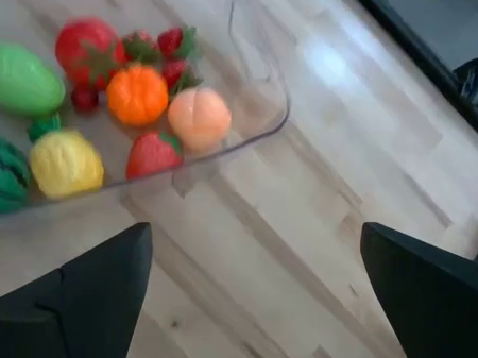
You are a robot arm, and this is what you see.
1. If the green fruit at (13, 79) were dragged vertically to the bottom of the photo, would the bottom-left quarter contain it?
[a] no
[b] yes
b
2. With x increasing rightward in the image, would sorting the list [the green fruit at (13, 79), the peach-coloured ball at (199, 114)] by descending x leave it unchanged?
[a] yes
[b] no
b
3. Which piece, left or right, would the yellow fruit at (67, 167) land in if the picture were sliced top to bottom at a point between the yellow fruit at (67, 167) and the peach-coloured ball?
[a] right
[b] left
b
